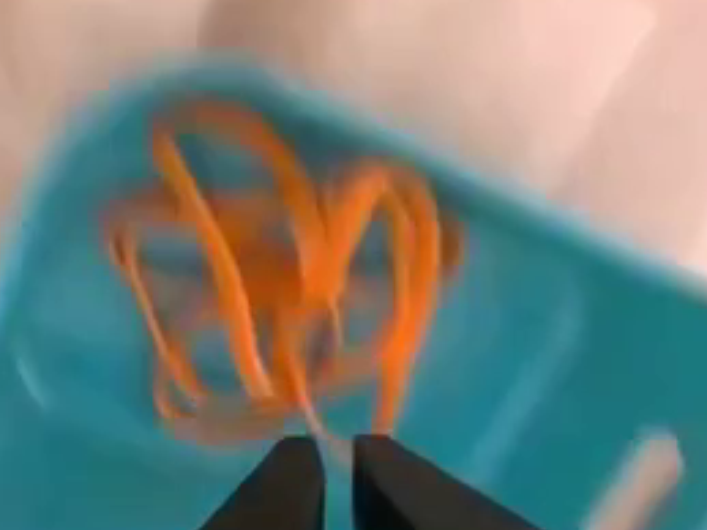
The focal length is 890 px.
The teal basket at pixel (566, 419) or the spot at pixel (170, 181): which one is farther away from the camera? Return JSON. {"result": "teal basket at pixel (566, 419)"}
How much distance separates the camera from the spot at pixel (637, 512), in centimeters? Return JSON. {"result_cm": 21.5}
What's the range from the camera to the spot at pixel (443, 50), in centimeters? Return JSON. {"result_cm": 19.9}
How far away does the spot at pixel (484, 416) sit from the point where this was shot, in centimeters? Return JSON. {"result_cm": 23.4}
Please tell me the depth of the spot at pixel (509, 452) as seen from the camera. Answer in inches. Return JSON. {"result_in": 9.2}
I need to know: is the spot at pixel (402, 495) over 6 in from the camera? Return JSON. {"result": false}
